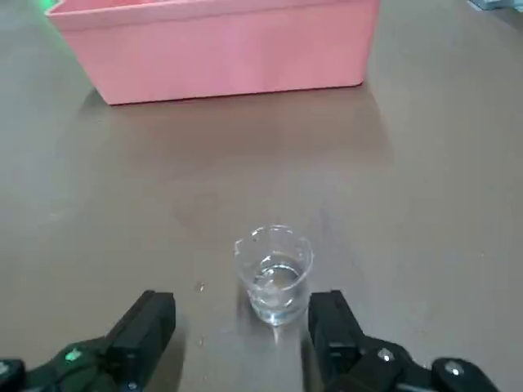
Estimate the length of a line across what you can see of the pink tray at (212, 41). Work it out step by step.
Real size ~ 29.8 cm
Edge pixels: (73, 52), (368, 52)
Size in pixels = 368 - 73 = 295 px
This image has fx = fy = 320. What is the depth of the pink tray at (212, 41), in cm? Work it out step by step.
Distance from the camera = focal length * real size / size in pixels = 320 * 29.8 / 295 = 32.3 cm
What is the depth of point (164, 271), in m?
0.212
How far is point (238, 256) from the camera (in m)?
0.214
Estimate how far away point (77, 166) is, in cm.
30.1
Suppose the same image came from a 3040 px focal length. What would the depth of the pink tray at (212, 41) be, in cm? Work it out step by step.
Distance from the camera = focal length * real size / size in pixels = 3040 * 29.8 / 295 = 307.1 cm
